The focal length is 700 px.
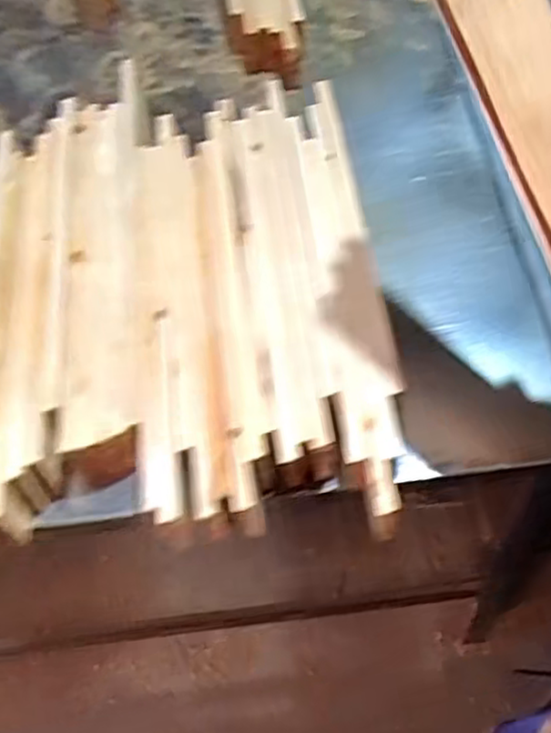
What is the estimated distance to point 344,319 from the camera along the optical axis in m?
0.670

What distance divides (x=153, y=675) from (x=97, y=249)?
0.796 metres

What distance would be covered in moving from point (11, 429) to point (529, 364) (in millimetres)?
498

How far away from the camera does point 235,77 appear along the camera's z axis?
3.471 ft

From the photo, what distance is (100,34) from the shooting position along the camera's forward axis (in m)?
1.183

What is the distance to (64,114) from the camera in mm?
944

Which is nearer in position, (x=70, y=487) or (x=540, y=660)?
(x=70, y=487)

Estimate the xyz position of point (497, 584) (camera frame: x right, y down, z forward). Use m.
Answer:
(0.303, 0.298, 0.905)

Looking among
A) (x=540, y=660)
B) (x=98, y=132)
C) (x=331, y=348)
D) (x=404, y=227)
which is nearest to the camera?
(x=331, y=348)

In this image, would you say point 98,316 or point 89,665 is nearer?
point 98,316

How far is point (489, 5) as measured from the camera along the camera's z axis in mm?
486

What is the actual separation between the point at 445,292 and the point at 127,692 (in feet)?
2.929

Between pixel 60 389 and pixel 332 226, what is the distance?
0.336m

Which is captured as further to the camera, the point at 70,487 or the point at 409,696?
the point at 409,696

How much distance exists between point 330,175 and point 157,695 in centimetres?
91.4

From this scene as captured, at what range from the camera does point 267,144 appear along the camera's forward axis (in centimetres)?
85.2

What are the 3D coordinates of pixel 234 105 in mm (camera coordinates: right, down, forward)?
(-47, -320, 919)

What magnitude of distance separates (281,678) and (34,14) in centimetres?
116.4

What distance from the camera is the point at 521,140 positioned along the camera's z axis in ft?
1.585

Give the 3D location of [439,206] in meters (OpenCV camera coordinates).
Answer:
(0.199, -0.188, 0.851)

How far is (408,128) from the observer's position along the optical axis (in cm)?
93.9

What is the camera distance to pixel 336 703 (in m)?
1.173

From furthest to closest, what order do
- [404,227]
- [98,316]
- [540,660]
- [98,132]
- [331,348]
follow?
[540,660] → [98,132] → [404,227] → [98,316] → [331,348]
